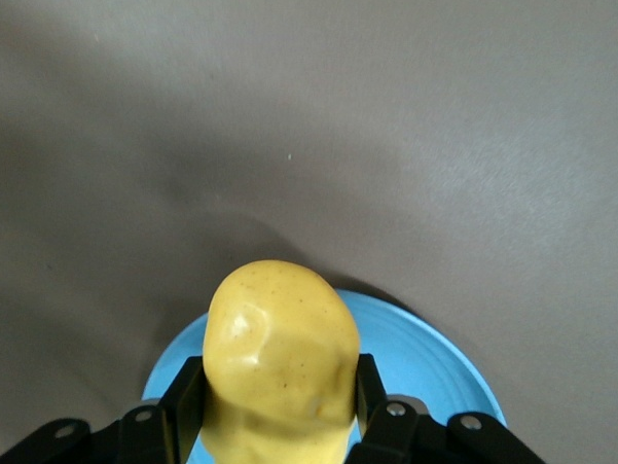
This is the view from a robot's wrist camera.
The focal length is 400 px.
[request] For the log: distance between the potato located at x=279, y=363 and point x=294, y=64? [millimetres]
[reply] 143 mm.
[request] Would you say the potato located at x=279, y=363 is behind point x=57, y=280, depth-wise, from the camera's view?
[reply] No.
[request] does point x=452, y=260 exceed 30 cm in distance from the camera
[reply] No.
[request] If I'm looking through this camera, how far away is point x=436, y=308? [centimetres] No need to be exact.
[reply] 21 cm.
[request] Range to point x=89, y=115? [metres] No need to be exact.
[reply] 0.22 m.
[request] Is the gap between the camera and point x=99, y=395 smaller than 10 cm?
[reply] No.
